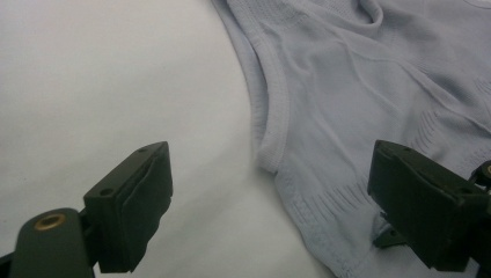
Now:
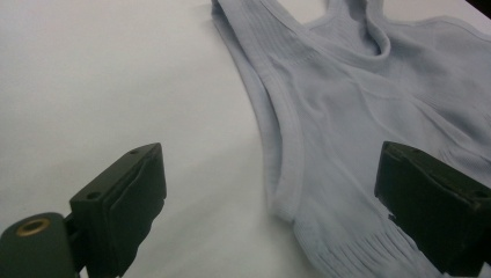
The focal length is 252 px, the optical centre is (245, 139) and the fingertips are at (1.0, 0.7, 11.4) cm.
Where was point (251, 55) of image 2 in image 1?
[242, 21]
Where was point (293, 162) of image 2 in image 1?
[278, 118]
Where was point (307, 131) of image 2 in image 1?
[293, 90]
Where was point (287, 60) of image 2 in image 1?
[278, 26]
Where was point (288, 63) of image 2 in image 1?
[279, 28]
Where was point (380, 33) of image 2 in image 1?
[372, 3]
